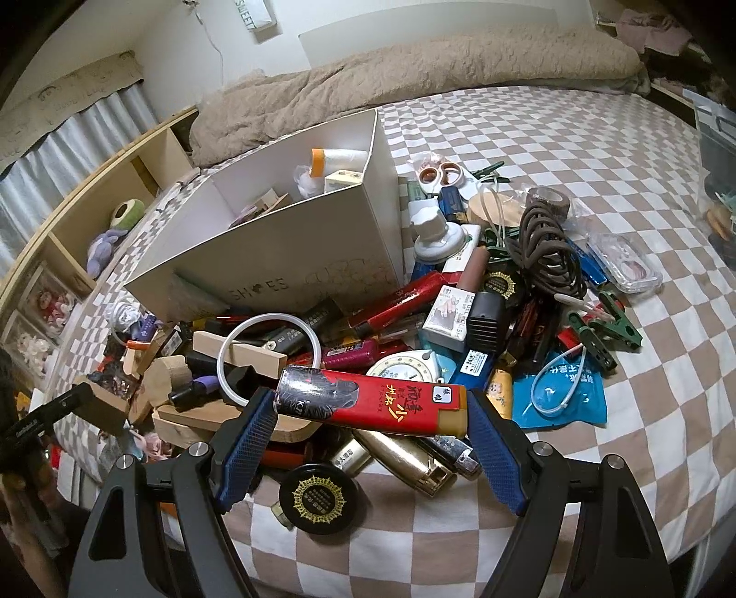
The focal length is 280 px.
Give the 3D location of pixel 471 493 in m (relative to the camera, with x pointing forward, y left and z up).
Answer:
(0.134, -0.059, -0.103)

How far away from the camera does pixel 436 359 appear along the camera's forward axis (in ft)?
0.595

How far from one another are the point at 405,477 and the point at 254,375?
0.131 metres

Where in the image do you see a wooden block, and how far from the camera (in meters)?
(239, 352), 0.207 meters

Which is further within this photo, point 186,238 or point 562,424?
point 186,238

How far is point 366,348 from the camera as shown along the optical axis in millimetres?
199

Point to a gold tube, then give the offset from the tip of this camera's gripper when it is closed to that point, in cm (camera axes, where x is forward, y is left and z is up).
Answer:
[405, 457], offset (3.0, -2.0, -5.1)

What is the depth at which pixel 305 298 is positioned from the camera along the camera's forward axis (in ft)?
0.807

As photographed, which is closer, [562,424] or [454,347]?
[562,424]

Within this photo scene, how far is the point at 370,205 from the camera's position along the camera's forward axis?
17.3 cm

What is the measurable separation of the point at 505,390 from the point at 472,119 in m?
0.608

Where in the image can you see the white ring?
(269,354)

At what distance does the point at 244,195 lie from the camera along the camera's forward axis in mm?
427

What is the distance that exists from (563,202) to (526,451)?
0.834 ft

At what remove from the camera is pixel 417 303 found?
8.37 inches

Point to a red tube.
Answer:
(373, 400)

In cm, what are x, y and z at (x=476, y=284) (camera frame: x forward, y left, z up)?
(20.2, -7.9, 2.3)

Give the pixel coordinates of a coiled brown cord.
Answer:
(547,248)

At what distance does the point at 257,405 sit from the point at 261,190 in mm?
432

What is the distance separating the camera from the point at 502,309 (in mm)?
165

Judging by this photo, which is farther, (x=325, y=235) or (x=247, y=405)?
(x=325, y=235)

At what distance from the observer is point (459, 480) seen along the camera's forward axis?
143 millimetres

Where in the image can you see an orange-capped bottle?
(336, 161)
